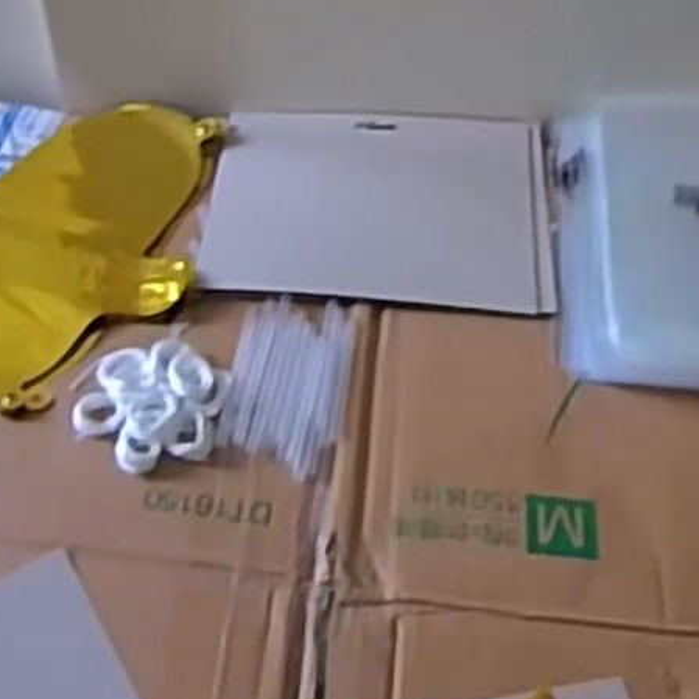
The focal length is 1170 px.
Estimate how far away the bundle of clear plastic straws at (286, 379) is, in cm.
62.8
